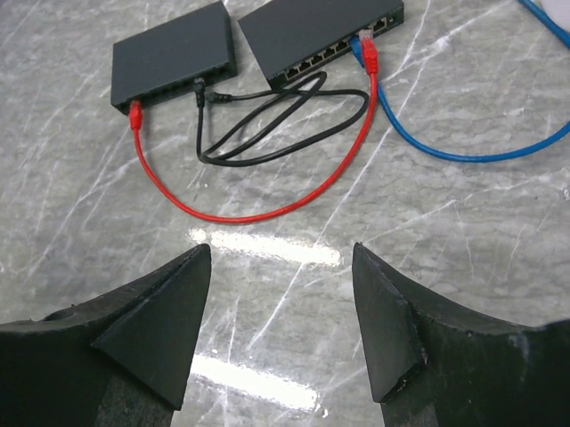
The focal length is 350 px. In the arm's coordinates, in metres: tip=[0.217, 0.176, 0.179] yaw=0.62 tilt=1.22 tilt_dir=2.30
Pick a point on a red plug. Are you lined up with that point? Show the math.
Red plug: at (135, 115)
Where the gripper would land, going straight down: (347, 293)
Offset right in the picture ≈ -0.235 m
Offset up in the picture ≈ 0.210 m
Picture right, in the arm's axes = (cos(yaw), sin(yaw)) = (cos(0.62), sin(0.62)) = (0.814, 0.581)
Picture up, in the arm's axes = (-sin(yaw), cos(yaw)) = (-0.581, 0.814)
Move = offset right * picture right + offset up * picture up = -0.235 * (0.814, 0.581) + 0.210 * (-0.581, 0.814) = (-0.313, 0.034) m
Target = tip + move = (0.217, 0.176) + (-0.313, 0.034) = (-0.096, 0.210) m
Length of the move = sqrt((-0.313)^2 + 0.034^2) = 0.315 m
Lined up (within 0.02 m)? 0.315 >= 0.02, so no
